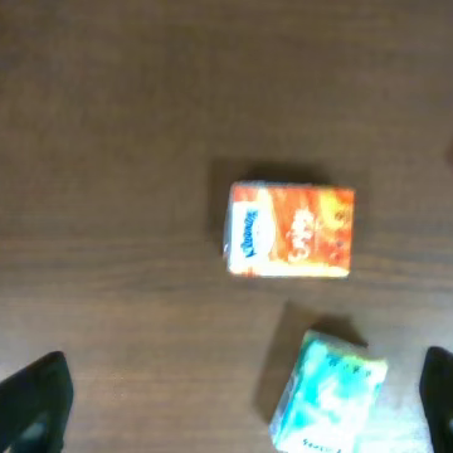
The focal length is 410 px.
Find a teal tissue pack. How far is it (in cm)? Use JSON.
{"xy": [330, 395], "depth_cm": 25.4}
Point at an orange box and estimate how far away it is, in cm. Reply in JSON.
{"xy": [288, 224], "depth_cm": 24.6}
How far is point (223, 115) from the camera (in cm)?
26.3
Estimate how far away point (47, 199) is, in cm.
25.5
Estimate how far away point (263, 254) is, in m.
0.246
